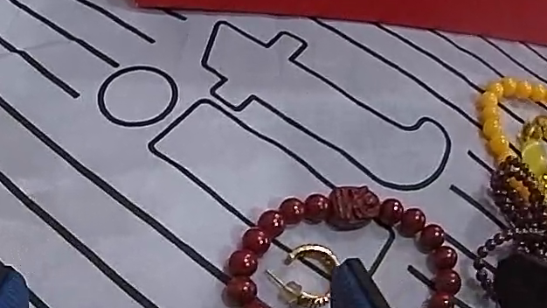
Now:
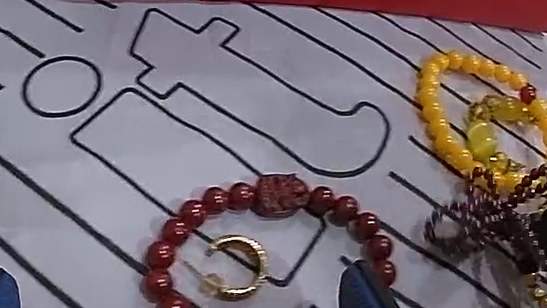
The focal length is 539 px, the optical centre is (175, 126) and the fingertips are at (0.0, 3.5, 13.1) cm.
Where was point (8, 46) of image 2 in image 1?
[81, 54]
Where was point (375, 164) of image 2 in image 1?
[438, 177]
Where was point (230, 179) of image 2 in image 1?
[306, 190]
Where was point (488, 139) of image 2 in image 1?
[541, 158]
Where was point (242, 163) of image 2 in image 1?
[316, 175]
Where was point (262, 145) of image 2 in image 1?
[334, 158]
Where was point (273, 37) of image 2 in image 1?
[339, 52]
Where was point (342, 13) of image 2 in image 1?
[401, 30]
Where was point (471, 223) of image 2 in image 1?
[525, 236]
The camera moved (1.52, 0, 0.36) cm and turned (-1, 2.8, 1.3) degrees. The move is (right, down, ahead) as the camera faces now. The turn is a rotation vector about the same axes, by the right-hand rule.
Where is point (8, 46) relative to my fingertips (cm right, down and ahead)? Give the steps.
Match in image 1: (81, 54)
Lens distortion: too large to triangulate
Depth ≈ 17.7 cm
Right of the camera ≈ -5.7 cm
Down from the camera ≈ -2.7 cm
Offset = (right, down, depth) − fingertips = (-5.7, -2.7, 17.7) − (0.0, 3.5, 13.1) = (-5.7, -6.2, 4.6) cm
Would closing now pinch that exact spot? no
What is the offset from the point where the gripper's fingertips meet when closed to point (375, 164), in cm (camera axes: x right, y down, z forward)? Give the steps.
Match in image 1: (438, 177)
Lens distortion: too large to triangulate
Depth ≈ 16.4 cm
Right of the camera ≈ 6.4 cm
Down from the camera ≈ 1.2 cm
Offset = (right, down, depth) − fingertips = (6.4, 1.2, 16.4) − (0.0, 3.5, 13.1) = (6.4, -2.3, 3.3) cm
Would closing now pinch that exact spot? no
